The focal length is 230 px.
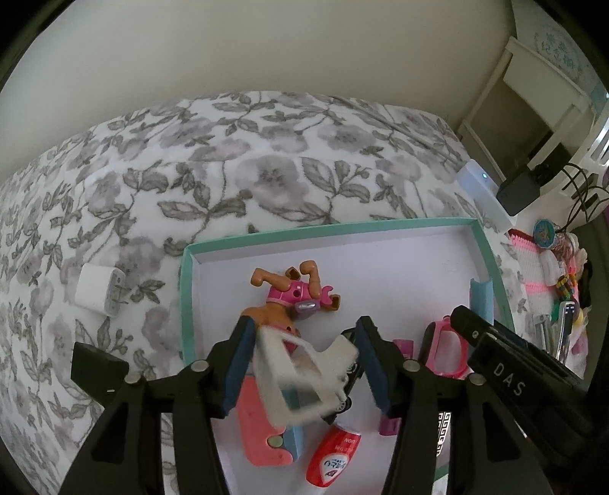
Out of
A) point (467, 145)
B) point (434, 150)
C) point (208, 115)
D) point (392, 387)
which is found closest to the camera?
point (392, 387)

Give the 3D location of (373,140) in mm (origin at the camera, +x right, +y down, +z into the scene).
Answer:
(96, -165, 278)

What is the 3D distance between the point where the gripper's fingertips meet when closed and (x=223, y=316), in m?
0.074

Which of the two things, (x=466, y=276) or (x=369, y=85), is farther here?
(x=369, y=85)

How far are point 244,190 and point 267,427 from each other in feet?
0.670

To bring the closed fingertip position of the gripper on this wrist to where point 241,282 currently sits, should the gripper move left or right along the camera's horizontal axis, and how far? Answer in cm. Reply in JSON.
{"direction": "left", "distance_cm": 5.0}

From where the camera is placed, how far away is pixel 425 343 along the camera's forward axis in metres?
0.171

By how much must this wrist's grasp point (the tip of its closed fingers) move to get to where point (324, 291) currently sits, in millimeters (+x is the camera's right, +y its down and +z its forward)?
(16, -13, 40)

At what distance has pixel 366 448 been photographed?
14.0 centimetres

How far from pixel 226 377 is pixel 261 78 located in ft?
1.422

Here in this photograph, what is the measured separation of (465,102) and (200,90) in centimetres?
55.5

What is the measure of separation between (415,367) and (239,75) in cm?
44.8

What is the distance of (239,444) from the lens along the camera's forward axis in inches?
5.24

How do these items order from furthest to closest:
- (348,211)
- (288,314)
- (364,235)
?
1. (348,211)
2. (364,235)
3. (288,314)

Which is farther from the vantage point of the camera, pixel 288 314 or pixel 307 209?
pixel 307 209

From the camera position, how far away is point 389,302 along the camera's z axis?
0.191 meters

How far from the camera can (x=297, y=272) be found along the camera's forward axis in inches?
7.10

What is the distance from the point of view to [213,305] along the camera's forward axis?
0.173 m

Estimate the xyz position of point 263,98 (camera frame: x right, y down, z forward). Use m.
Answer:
(-0.062, -0.253, 0.293)

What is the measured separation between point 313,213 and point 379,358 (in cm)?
16.4

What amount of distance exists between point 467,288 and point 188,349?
267 millimetres

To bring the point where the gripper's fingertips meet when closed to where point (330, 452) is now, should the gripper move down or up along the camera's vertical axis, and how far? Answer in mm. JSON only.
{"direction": "down", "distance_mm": 97}

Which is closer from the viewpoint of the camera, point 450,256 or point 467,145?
point 450,256

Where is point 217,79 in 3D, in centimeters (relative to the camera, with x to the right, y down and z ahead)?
(-14.9, -31.7, 29.3)

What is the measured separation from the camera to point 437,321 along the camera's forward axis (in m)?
0.175

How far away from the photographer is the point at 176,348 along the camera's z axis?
0.158 metres

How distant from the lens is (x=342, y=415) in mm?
151
